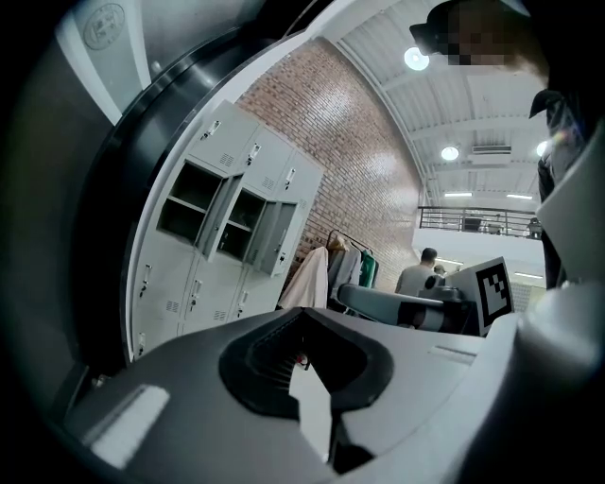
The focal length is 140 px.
Give me the difference in range between the point at (417, 182) and the point at (370, 241), the first being farther. (in meters) 2.14
Which is the closer of the two, the point at (394, 250) or the point at (216, 321)? point at (216, 321)
Estimate the distance between the camera and the point at (337, 215). (in meters) 1.91
Let me know the depth of the point at (337, 209). (in meters) 1.91
How far is the point at (280, 140) from me, looking through this camera (meters)? 0.87
Now find how far the point at (370, 241) is from the point at (394, 250). (in meters) 1.55
What's the straight distance from the point at (337, 215) over to the point at (417, 182) (meters)? 5.42
Tell me the distance between the point at (280, 140) and the point at (337, 209). (in meters) 1.25
